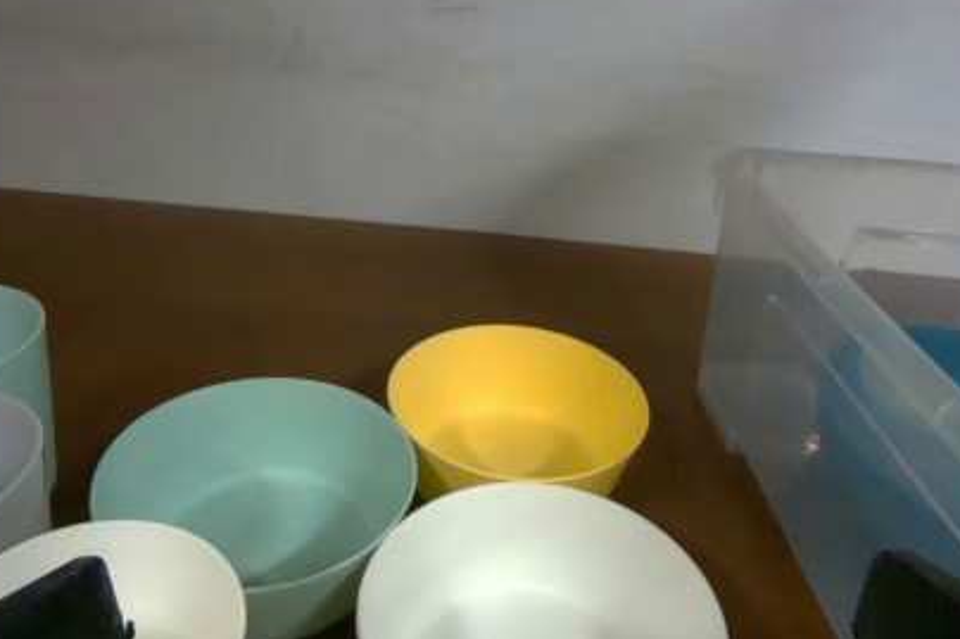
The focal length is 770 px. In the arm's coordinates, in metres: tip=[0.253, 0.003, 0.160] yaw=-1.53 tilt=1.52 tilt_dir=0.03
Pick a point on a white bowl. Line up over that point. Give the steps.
White bowl: at (547, 637)
Spot straight below the gripper: below the image
Error right in the image ≈ 0.035 m
Error up in the image ≈ 0.127 m
Image right, in the arm's axes = (cos(yaw), sin(yaw)) = (cos(-1.53), sin(-1.53)) = (0.041, -0.999)
Image up, in the arm's axes = (-sin(yaw), cos(yaw)) = (0.999, 0.041)
Move = error right × image right + error up × image up = 0.035 × (0.041, -0.999) + 0.127 × (0.999, 0.041) = (0.128, -0.030) m
Goal = tip + move = (0.253, 0.003) + (0.128, -0.030) = (0.381, -0.027) m
Distance to move = √(0.128² + (-0.030)²) = 0.131 m
Lined up before the move (within 0.02 m)? 0.131 ≥ 0.02, so no
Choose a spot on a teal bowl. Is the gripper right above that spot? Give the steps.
Teal bowl: at (267, 464)
Spot straight below the gripper: below the image
Error right in the image ≈ -0.089 m
Error up in the image ≈ 0.206 m
Image right, in the arm's axes = (cos(yaw), sin(yaw)) = (cos(-1.53), sin(-1.53)) = (0.041, -0.999)
Image up, in the arm's axes = (-sin(yaw), cos(yaw)) = (0.999, 0.041)
Move = error right × image right + error up × image up = -0.089 × (0.041, -0.999) + 0.206 × (0.999, 0.041) = (0.202, 0.097) m
Goal = tip + move = (0.253, 0.003) + (0.202, 0.097) = (0.455, 0.100) m
Distance to move = √(0.202² + 0.097²) = 0.224 m
Lined up (within 0.02 m)? 0.224 ≥ 0.02, so no
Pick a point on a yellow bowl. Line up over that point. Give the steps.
Yellow bowl: at (521, 407)
Spot straight below the gripper: below the image
Error right in the image ≈ 0.029 m
Error up in the image ≈ 0.269 m
Image right, in the arm's axes = (cos(yaw), sin(yaw)) = (cos(-1.53), sin(-1.53)) = (0.041, -0.999)
Image up, in the arm's axes = (-sin(yaw), cos(yaw)) = (0.999, 0.041)
Move = error right × image right + error up × image up = 0.029 × (0.041, -0.999) + 0.269 × (0.999, 0.041) = (0.270, -0.018) m
Goal = tip + move = (0.253, 0.003) + (0.270, -0.018) = (0.523, -0.015) m
Distance to move = √(0.270² + (-0.018)²) = 0.271 m
Lined up before the move (within 0.02 m)? 0.271 ≥ 0.02, so no
